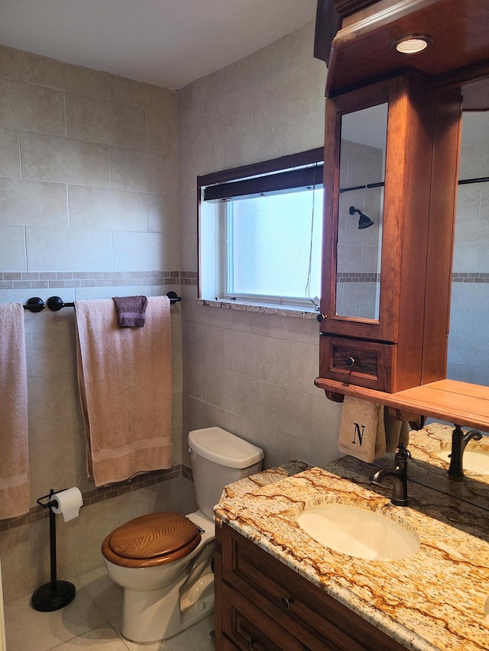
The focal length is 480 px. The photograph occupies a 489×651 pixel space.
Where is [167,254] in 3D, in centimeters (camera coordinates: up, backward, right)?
(38, -259, -41)

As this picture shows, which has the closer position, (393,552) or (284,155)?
(393,552)

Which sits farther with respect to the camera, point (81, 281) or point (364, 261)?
point (81, 281)

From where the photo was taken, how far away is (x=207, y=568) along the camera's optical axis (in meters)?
2.24

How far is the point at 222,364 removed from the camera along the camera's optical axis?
239cm

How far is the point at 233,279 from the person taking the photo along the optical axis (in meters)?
2.52

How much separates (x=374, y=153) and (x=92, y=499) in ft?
6.81

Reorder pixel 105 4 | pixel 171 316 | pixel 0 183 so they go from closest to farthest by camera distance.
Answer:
pixel 105 4 < pixel 0 183 < pixel 171 316

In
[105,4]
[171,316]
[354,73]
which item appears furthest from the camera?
[171,316]

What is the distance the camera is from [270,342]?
2.10m

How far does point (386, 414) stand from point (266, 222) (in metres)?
1.15

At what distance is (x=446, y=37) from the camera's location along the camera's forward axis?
1079 millimetres

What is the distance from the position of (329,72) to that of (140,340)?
5.11 feet

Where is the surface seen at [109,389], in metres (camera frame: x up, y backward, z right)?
(-0.31, -2.32, -0.65)

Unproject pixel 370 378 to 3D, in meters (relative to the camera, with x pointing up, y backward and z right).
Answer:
(-0.15, -1.35, 0.35)

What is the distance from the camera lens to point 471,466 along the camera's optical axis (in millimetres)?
1448

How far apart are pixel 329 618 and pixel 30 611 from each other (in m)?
1.67

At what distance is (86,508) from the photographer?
2408 millimetres

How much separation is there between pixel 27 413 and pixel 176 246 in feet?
3.70

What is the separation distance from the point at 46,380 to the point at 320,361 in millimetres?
1377

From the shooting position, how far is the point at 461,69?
1.22m

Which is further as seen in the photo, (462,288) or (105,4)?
(105,4)

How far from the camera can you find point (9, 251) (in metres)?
2.09
